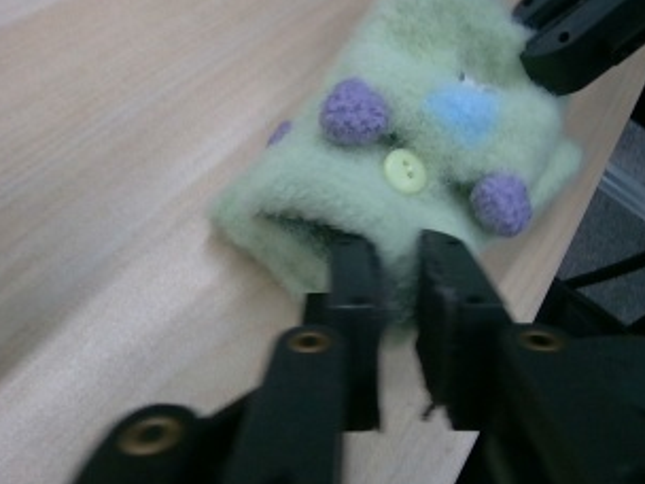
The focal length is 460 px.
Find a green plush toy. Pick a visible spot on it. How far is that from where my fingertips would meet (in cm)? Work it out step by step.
Where the fingertips would meet: pixel (397, 266), depth ≈ 11.4 cm
Green plush toy: pixel (425, 145), depth ≈ 11.5 cm
Forward = object depth - fingertip depth = 11.5 - 11.4 = 0.1 cm
Right of the fingertips ≈ 0.7 cm
Down from the fingertips ≈ -3.0 cm
Distance = sqrt(forward^2 + right^2 + down^2) = sqrt(0.1^2 + 0.7^2 + (-3.0)^2) = 3.1 cm
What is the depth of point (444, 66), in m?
0.123
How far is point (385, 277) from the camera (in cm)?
9.3
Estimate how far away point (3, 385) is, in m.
0.104
